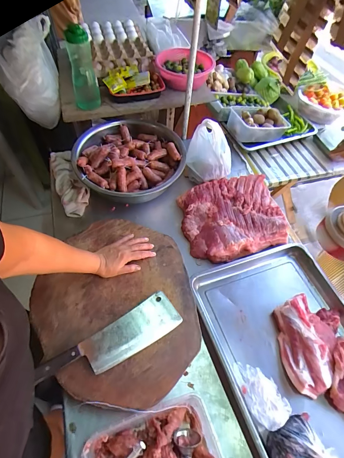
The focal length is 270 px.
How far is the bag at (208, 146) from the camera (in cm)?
92.9
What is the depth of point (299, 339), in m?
0.67
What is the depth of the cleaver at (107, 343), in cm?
60.6
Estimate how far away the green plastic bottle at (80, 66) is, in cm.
97.1
